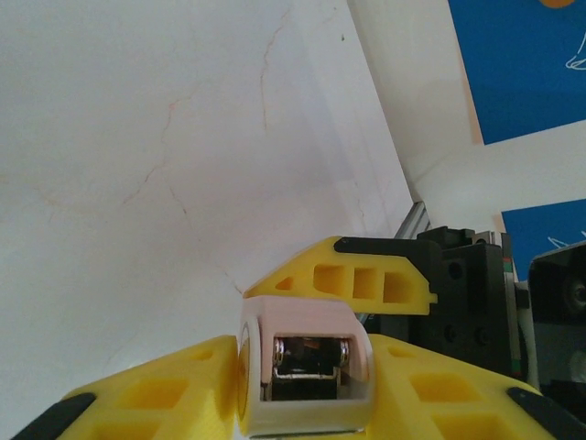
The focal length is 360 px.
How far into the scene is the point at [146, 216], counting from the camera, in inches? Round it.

9 inches.

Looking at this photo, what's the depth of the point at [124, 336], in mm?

206 millimeters.

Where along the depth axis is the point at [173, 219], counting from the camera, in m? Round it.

0.25 meters.

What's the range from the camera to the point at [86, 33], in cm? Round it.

22 centimeters.

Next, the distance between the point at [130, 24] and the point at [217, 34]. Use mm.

84 millimeters.

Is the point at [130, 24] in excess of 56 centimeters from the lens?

No.

